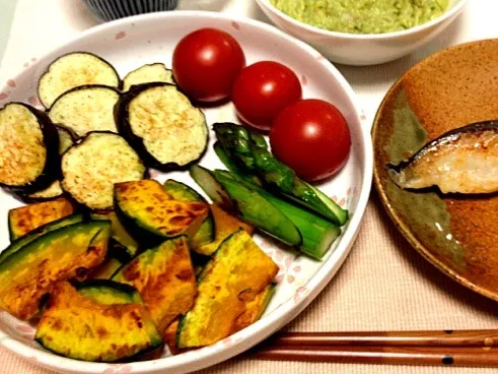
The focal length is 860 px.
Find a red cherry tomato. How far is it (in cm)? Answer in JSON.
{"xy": [311, 138], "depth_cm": 43.1}
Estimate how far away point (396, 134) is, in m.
0.458
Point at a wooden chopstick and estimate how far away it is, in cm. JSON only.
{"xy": [432, 347], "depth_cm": 40.0}
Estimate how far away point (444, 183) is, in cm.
43.8
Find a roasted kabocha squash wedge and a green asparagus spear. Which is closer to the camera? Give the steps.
Roasted kabocha squash wedge: at (94, 326), depth: about 36.9 cm
Green asparagus spear: at (274, 171), depth: about 43.2 cm
Compare the depths: 36.9 < 43.2
Answer: roasted kabocha squash wedge
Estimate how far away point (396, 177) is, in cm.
43.7
